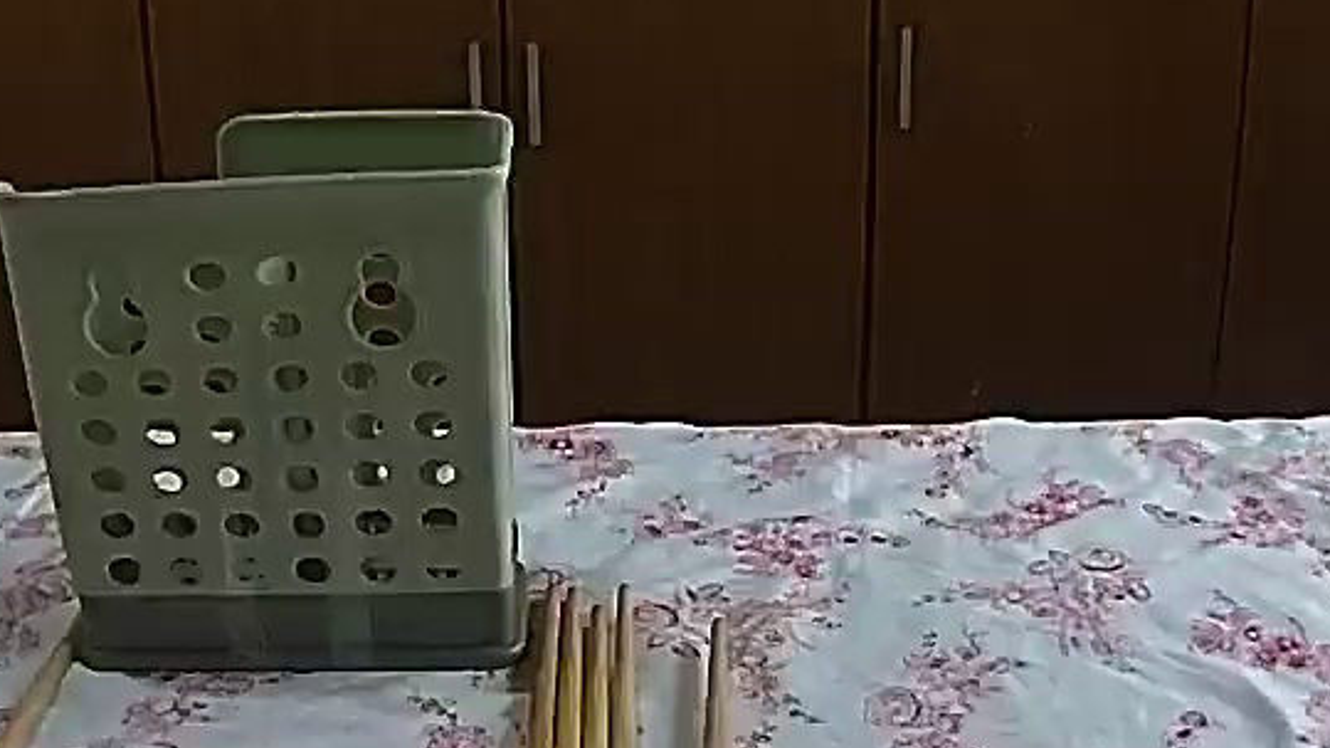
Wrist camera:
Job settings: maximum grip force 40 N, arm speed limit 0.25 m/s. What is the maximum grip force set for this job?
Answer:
The maximum grip force is set to 40 N.
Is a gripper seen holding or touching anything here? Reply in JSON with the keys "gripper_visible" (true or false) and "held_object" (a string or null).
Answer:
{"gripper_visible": false, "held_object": null}
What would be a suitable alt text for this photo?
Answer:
A plastic container full of holes stands beside some thin wooden sticks on a floral cloth, with dark brown cabinets behind.
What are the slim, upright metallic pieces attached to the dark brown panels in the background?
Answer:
Cabinet door handles
Planning a pinch grasp: is the pale green perforated utensil holder at (260, 408) narrower than the 5 centimeters finger gap?
Answer:
no
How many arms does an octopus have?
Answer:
An octopus has eight arms.
What's the range from the camera to the pale green perforated utensil holder at (260, 408)?
Answer:
~38.7 centimeters
